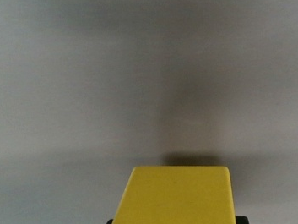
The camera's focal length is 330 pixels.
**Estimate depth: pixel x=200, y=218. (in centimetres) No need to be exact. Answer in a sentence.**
The camera is separated from pixel x=200, y=218 by 13 cm.

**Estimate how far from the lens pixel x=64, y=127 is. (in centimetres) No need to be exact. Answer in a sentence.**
Relative to the camera, pixel x=64, y=127 sits at a depth of 19 cm.

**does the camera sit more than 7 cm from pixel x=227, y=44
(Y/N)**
Y

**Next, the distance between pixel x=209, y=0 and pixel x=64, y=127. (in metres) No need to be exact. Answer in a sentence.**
As the crow flies, pixel x=209, y=0 to pixel x=64, y=127 is 0.10 m.

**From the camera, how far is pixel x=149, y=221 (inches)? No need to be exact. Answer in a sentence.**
Along the camera's viewing axis, pixel x=149, y=221 is 5 in out.

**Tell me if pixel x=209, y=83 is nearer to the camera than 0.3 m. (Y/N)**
Y

